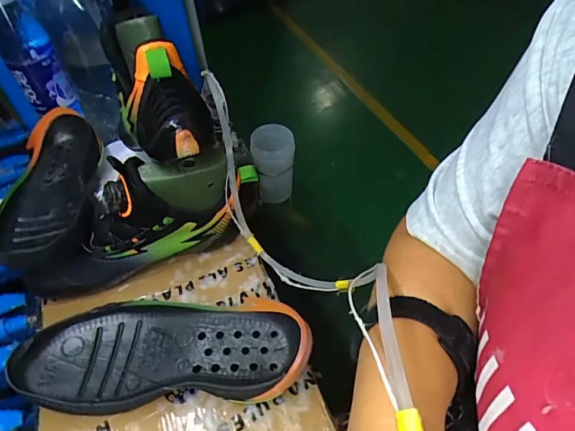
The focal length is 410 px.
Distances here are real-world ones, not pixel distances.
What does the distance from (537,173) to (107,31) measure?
1.197ft

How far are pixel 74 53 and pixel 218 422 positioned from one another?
1.545 ft

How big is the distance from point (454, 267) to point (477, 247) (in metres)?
0.022

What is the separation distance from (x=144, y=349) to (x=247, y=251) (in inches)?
5.81

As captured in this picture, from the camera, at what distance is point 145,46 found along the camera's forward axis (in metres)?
0.312

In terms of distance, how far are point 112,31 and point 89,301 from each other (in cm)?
27.3

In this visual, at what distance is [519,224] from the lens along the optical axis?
213mm

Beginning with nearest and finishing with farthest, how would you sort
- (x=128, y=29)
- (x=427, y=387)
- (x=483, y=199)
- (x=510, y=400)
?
(x=510, y=400) → (x=427, y=387) → (x=483, y=199) → (x=128, y=29)

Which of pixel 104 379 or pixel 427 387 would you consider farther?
pixel 104 379

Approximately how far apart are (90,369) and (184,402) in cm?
8.9

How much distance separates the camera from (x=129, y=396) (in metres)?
0.346

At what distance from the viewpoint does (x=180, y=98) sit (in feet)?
1.117

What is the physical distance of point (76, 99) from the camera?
0.576m

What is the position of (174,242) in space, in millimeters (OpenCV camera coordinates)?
(-117, 28, 425)

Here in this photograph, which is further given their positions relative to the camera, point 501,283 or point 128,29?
point 128,29

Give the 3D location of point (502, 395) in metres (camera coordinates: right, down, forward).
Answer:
(0.101, 0.085, 0.192)

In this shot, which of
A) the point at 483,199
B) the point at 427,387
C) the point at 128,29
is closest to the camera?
the point at 427,387

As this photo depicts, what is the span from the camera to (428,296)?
10.42 inches

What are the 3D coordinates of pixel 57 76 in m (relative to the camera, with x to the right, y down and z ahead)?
(-0.315, -0.190, 0.557)

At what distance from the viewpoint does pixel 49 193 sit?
46.5 centimetres

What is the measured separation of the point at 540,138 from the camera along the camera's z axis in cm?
21.1

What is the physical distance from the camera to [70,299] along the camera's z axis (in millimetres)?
430

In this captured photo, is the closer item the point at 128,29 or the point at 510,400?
the point at 510,400
